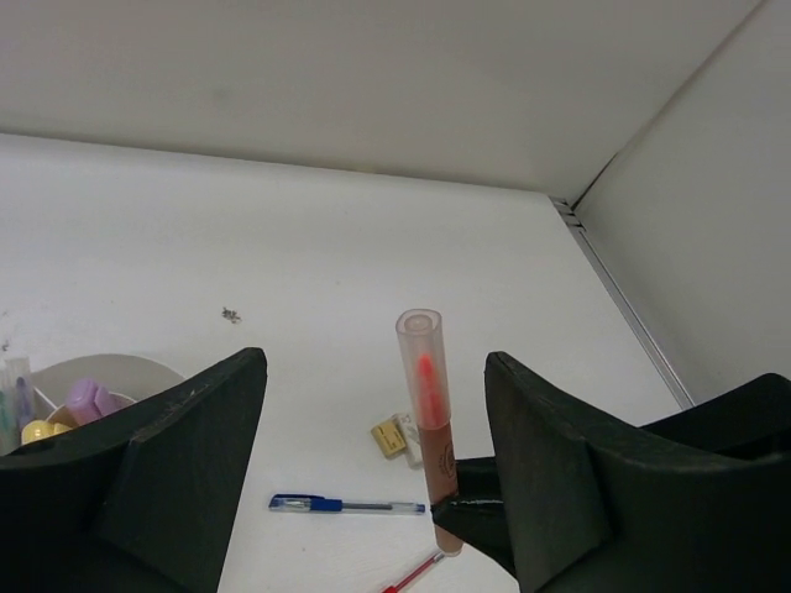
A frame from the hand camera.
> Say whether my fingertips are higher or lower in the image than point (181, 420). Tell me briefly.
In the image, the fingertips appear higher than point (181, 420).
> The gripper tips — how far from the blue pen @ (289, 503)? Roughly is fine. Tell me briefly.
Around 32 cm to the blue pen @ (289, 503).
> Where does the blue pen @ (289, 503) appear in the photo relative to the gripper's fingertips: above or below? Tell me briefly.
In the photo, the blue pen @ (289, 503) is below the gripper's fingertips.
